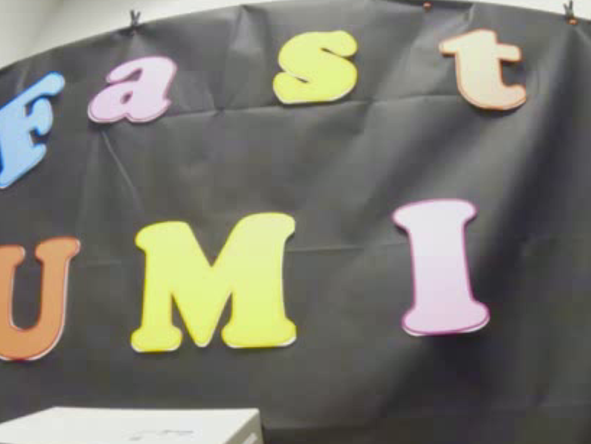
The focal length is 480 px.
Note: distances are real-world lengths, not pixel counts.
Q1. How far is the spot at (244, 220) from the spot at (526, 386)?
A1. about 0.681 m

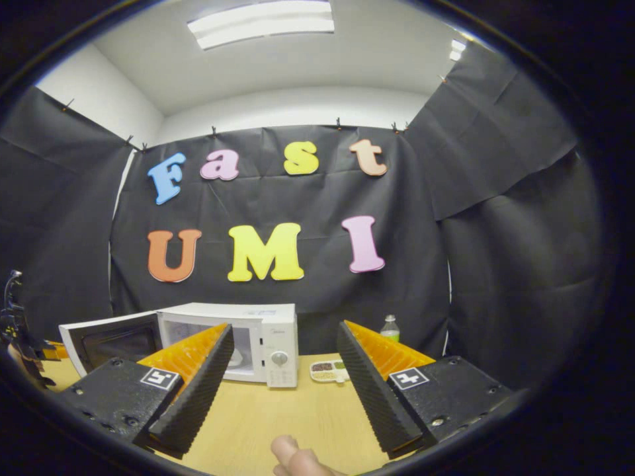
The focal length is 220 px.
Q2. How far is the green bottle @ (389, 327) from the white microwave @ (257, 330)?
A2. about 0.401 m

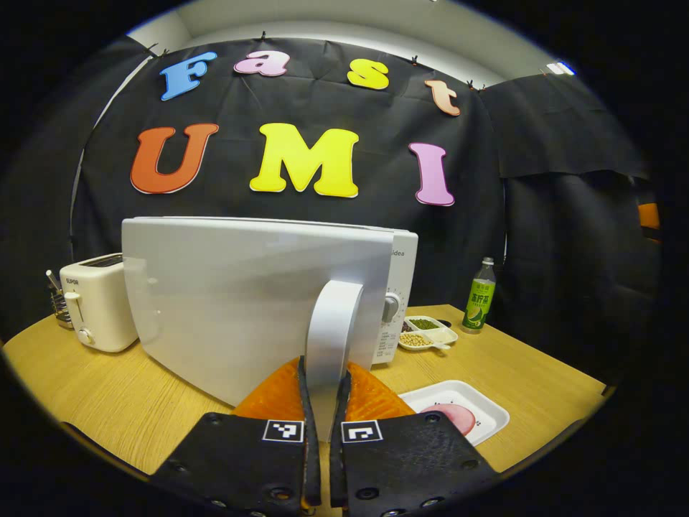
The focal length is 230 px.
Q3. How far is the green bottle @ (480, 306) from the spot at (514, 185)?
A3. about 0.737 m

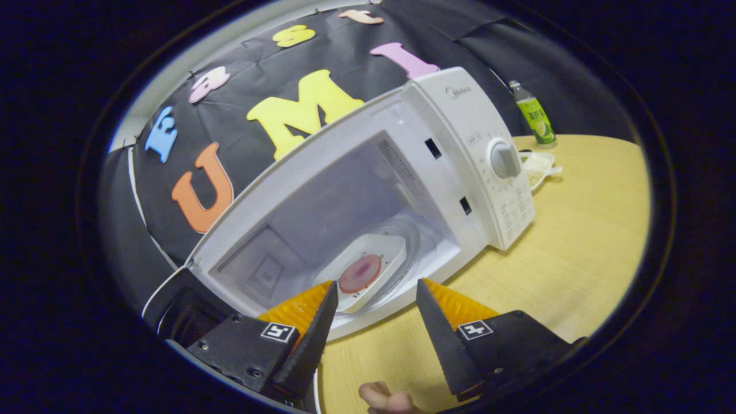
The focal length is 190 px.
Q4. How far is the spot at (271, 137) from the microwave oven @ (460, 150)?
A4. about 0.573 m

